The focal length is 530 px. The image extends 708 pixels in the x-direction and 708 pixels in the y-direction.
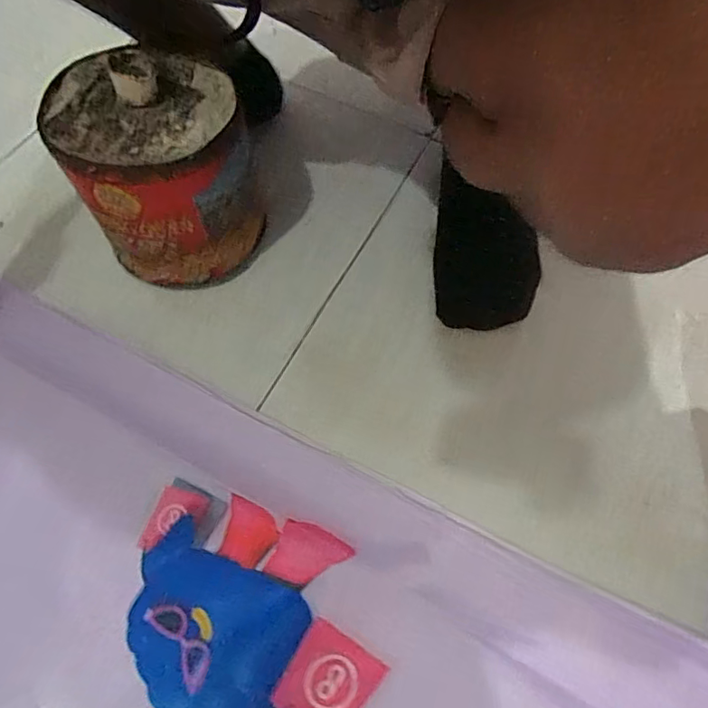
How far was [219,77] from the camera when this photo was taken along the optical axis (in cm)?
43.9

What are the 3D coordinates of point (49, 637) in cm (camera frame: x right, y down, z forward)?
(-21.6, 20.2, 39.1)

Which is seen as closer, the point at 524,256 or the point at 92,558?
the point at 92,558

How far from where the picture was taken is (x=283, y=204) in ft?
1.844

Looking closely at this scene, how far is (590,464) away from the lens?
0.442 metres

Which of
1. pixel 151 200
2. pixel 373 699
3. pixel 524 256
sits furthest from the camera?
pixel 524 256

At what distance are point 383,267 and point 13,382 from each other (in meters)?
0.351

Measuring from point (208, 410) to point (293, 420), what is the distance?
0.076 metres

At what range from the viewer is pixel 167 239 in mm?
454

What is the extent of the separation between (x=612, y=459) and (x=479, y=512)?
128mm

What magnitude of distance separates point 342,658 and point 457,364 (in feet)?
0.830

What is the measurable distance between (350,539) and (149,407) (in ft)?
0.693

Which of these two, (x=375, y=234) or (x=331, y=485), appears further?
(x=375, y=234)

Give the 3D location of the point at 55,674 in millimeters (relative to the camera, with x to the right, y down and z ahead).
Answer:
(-205, 222, 379)

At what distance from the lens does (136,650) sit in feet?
1.268

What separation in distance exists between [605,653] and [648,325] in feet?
0.936

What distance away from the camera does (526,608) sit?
0.393 metres

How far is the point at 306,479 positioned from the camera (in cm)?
42.9

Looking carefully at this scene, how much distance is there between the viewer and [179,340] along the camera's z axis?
507 millimetres

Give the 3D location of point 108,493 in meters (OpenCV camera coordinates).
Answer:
(-0.198, 0.112, 0.439)

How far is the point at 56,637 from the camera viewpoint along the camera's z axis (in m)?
0.390

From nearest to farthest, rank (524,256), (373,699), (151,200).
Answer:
(373,699) < (151,200) < (524,256)

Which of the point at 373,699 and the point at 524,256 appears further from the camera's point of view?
the point at 524,256
